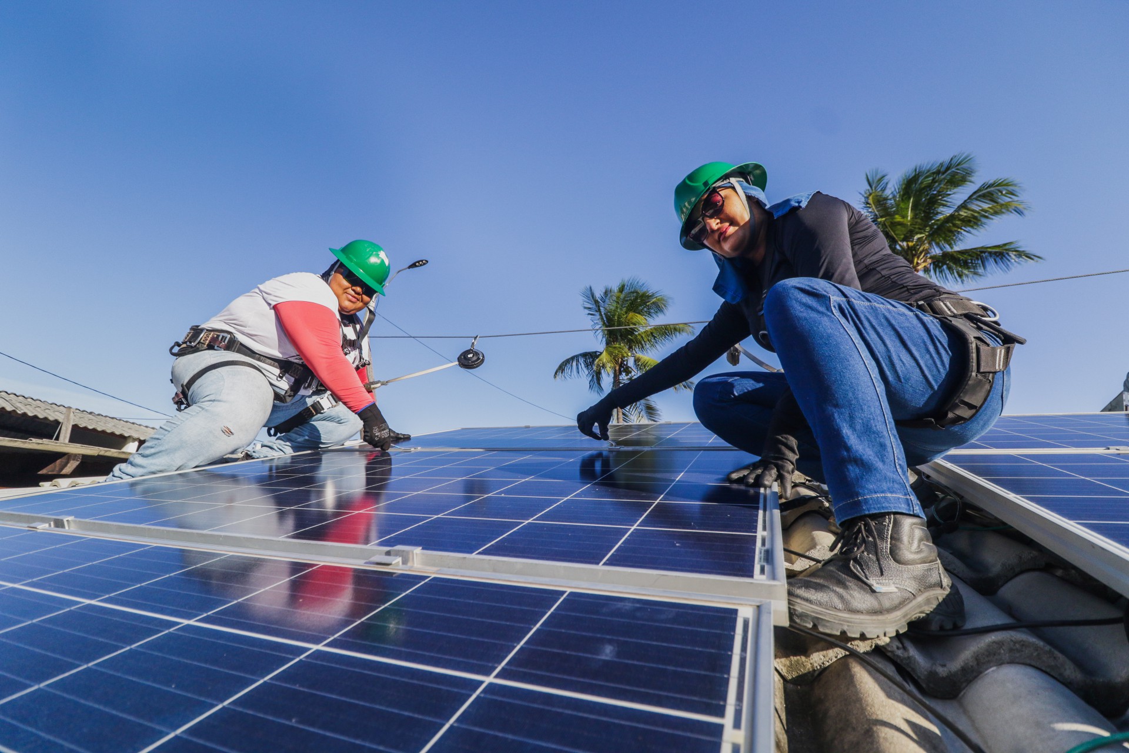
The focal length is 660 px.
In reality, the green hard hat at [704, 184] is 0.25 metres wide.
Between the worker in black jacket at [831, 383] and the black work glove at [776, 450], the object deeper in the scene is the black work glove.
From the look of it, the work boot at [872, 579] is 1.00 metres from the camera.
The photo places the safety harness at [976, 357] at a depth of 1.17 metres.
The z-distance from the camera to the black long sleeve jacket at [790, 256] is 1.42 metres.
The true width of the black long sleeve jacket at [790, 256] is 0.40 metres.
